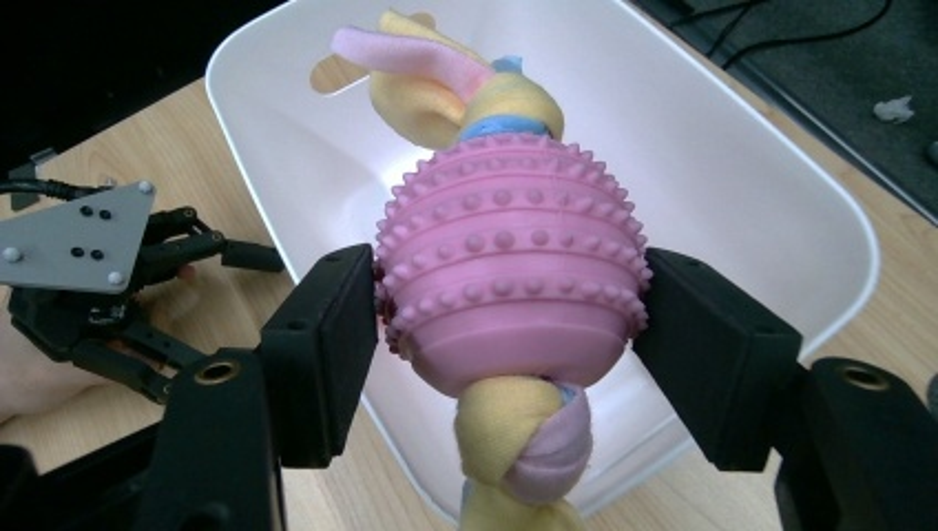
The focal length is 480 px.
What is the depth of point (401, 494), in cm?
27.8
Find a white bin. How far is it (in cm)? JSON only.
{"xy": [744, 206], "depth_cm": 21.4}
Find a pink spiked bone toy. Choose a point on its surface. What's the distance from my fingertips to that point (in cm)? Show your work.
Where the fingertips would meet: pixel (506, 293), depth ≈ 11.2 cm
Pink spiked bone toy: pixel (512, 271), depth ≈ 7.7 cm
Forward = object depth − fingertip depth = 7.7 − 11.2 = -3.5 cm
Right of the fingertips ≈ -0.2 cm
Down from the fingertips ≈ -0.6 cm
Total distance = √(forward² + right² + down²) = √((-3.5)² + (-0.2)² + (-0.6)²) = 3.6 cm
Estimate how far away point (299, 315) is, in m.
0.073
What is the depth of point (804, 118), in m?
1.145
